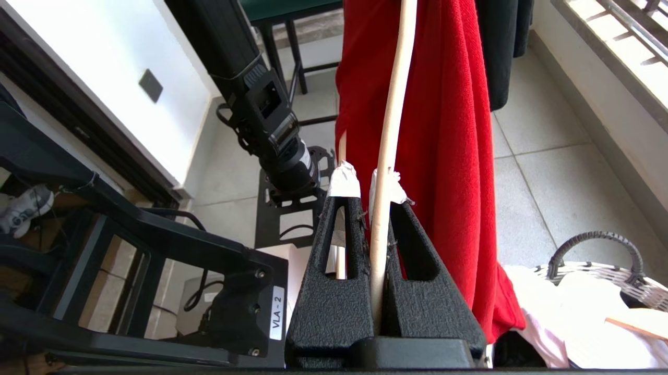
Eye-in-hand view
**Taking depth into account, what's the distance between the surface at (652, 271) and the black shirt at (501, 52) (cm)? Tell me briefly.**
Estimated: 77.6 centimeters.

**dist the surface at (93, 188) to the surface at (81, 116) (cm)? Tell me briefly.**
About 112.5 centimeters, straight-line.

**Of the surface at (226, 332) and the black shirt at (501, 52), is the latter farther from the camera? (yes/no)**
Yes

